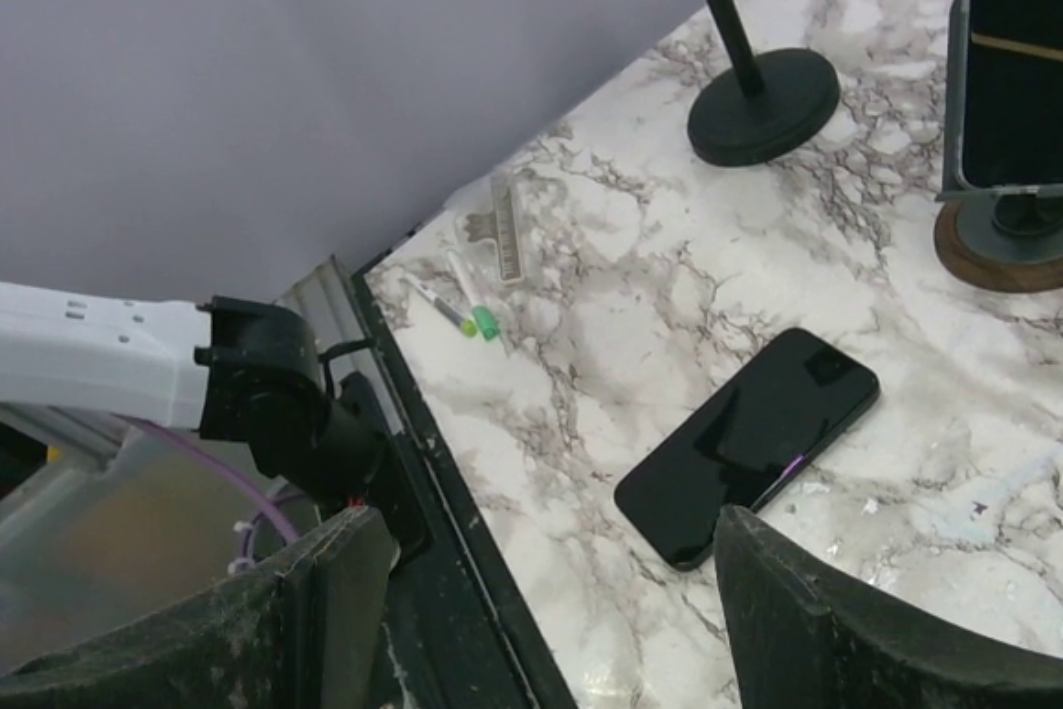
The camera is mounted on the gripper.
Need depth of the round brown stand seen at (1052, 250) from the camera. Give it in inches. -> 14.4 in
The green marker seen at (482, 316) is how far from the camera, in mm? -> 549 mm
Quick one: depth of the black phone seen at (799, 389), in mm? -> 389 mm
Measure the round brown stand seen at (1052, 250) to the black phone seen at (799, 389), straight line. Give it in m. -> 0.144 m
